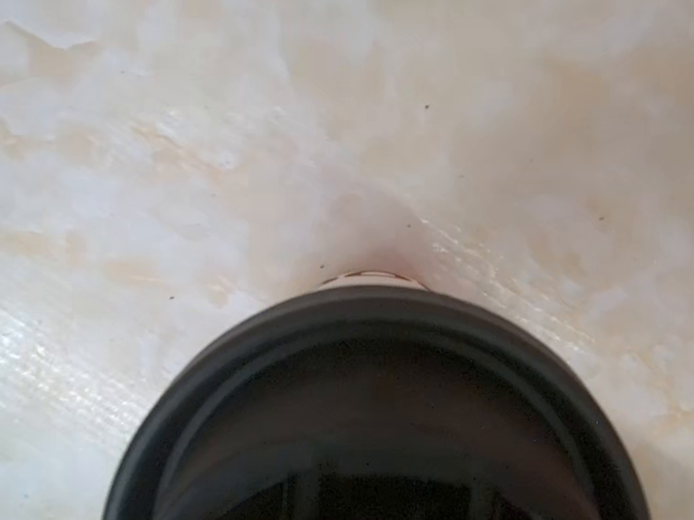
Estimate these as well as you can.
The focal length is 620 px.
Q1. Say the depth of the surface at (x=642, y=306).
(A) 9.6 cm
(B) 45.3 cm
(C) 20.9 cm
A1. C

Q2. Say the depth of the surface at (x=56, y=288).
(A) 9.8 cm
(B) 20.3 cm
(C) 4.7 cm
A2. B

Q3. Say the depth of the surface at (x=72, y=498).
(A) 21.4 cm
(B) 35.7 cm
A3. A

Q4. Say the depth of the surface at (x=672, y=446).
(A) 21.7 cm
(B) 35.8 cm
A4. A

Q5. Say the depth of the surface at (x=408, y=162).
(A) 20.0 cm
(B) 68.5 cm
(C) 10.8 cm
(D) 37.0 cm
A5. A

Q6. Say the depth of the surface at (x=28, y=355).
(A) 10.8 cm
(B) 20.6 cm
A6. B

